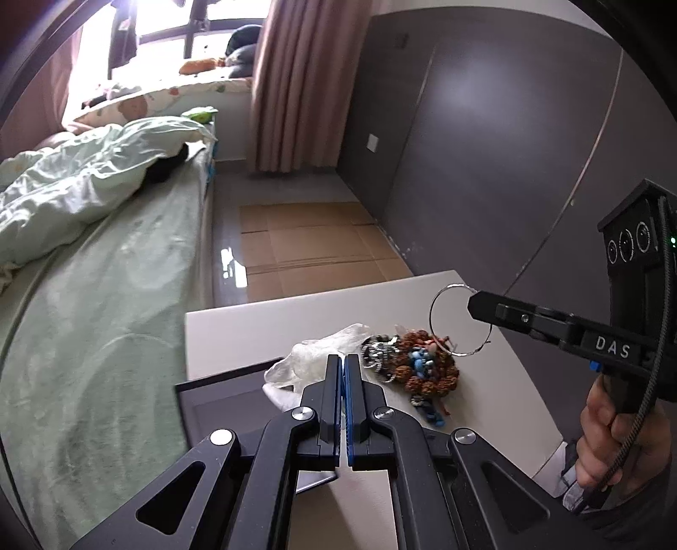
> What's the difference between how far the surface at (x=339, y=273) is and how far the surface at (x=173, y=217) is from the camera in mm?
602
> Estimate depth: the surface at (x=191, y=158). In mm, please.
594
> Between the surface at (x=550, y=380) and the surface at (x=228, y=252), which is at greater depth?
surface at (x=228, y=252)
> Can you tell how far the surface at (x=265, y=359) is from the camera in mm?
270
> Checking: how far is the surface at (x=550, y=380) from the surface at (x=339, y=273) in mm?
836
> Guess how far the surface at (x=463, y=389) is from the lens. In mm, please.
286
